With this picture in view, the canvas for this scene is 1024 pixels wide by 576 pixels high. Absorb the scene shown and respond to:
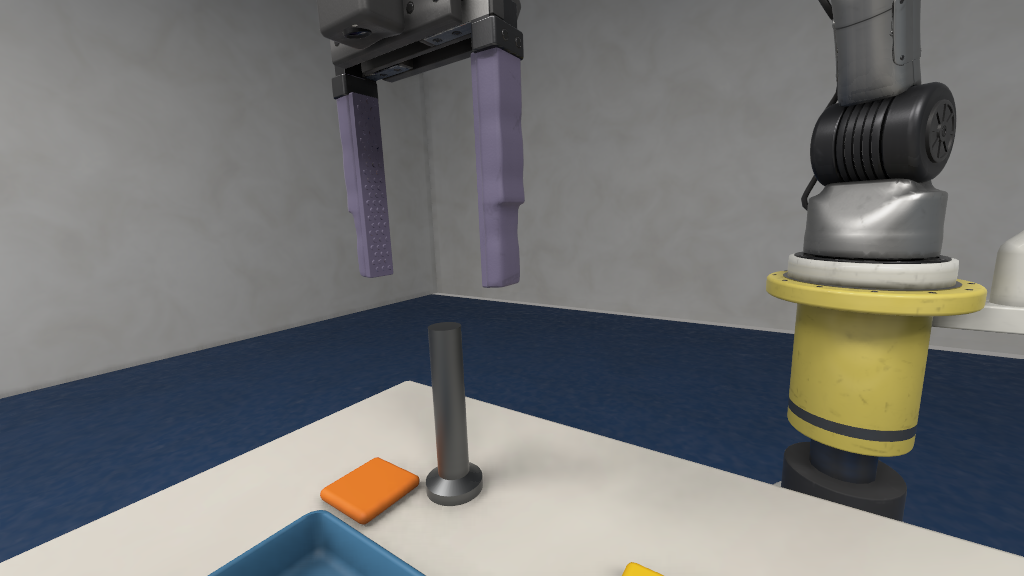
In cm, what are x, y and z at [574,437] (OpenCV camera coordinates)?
(5.9, 14.1, 38.7)

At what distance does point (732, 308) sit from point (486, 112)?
12.265ft

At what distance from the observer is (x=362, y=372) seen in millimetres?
2629

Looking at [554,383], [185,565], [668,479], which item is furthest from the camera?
[554,383]

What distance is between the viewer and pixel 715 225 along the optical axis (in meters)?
3.384

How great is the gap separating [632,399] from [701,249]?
1898 millimetres

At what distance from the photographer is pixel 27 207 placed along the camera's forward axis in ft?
8.024

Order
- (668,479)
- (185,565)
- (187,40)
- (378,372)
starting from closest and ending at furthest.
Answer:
1. (185,565)
2. (668,479)
3. (378,372)
4. (187,40)

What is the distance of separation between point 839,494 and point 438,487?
430mm

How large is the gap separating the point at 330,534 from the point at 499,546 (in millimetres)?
104

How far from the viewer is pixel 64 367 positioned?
2.618 m

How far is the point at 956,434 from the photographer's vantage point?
5.590 feet

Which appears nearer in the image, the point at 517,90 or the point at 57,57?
the point at 517,90

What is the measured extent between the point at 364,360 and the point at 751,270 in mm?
3047

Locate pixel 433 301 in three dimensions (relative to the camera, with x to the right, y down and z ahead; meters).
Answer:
(-0.916, 0.157, 4.789)

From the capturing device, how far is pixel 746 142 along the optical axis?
3169 mm

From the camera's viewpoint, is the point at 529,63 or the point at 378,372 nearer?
the point at 378,372

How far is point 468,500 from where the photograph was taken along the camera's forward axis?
0.997 feet

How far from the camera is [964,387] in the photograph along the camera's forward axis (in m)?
2.128

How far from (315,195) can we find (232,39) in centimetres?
131.4

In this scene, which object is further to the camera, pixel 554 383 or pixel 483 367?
pixel 483 367

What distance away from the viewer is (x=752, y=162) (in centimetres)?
316.9

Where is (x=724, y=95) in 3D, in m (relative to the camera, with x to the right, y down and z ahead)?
(1.657, -1.501, 3.201)
